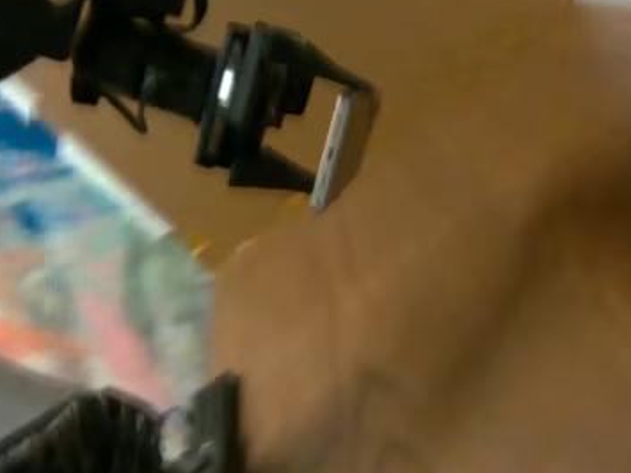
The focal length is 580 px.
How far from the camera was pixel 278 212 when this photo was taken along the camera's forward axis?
105.6 centimetres

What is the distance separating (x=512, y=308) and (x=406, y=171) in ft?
1.26

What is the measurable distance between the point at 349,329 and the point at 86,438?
1.922ft

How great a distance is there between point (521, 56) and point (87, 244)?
0.81 metres

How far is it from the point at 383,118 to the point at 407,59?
10.8cm

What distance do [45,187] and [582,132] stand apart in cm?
85.7

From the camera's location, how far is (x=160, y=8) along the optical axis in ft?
1.33

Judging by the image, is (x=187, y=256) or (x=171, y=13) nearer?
(x=171, y=13)

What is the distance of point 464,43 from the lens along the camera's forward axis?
0.93 metres

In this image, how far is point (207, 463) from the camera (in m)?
0.62

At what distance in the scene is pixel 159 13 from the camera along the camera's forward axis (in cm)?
40.6

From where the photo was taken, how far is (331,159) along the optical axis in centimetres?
38.3

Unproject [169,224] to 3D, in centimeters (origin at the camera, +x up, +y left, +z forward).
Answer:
(2.1, 25.0, 104.4)

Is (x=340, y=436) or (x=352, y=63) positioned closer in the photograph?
(x=340, y=436)

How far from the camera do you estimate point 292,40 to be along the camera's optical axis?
0.37 m

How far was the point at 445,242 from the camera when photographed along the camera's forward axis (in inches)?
26.08

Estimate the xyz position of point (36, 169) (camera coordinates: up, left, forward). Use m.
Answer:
(0.113, 0.461, 1.013)

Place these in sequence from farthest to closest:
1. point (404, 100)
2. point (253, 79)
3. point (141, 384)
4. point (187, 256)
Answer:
1. point (141, 384)
2. point (187, 256)
3. point (404, 100)
4. point (253, 79)

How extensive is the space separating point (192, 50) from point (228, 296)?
60.9 centimetres

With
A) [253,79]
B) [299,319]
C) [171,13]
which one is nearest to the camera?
[253,79]

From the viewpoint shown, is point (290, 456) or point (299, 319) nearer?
point (290, 456)

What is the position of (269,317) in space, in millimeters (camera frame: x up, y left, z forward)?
(-112, 61, 821)

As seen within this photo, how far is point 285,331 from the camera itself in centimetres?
76.3
